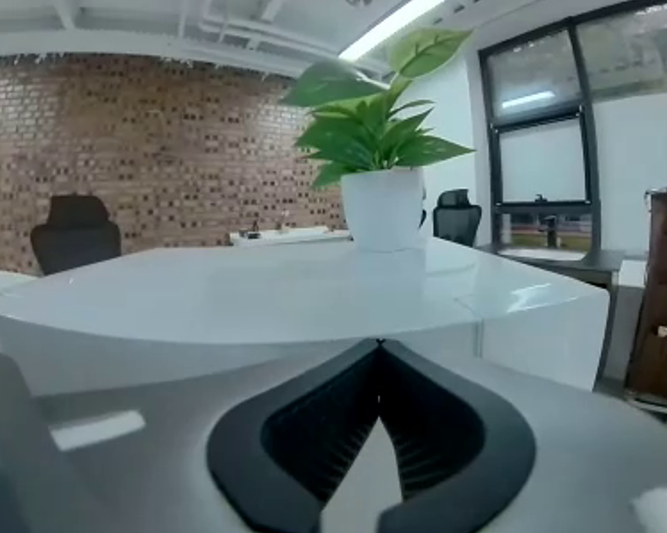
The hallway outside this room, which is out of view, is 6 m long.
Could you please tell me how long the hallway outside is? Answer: 6 m
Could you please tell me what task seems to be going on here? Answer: Possibly approaching the potted plant
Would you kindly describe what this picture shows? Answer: A dark gripper is in front of a glossy white table with a leafy green plant in a white pot, with office chairs, a brick-patterned wall and a black-framed window behind it.
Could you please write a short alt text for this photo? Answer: A gripper faces a potted plant on a white table in an office.
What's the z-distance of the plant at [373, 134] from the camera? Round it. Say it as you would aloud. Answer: Twenty-seven centimetres.
